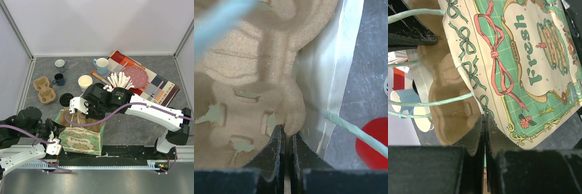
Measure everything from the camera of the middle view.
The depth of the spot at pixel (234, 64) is 5 inches.
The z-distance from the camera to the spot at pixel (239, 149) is 7 inches.
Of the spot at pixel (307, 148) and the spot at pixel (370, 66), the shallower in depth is the spot at pixel (307, 148).
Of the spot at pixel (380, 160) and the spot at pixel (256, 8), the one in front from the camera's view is the spot at pixel (256, 8).
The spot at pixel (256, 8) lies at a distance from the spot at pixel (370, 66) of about 11 inches.
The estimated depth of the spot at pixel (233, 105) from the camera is 7 inches.
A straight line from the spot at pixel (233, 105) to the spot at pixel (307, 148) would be 3 inches long.
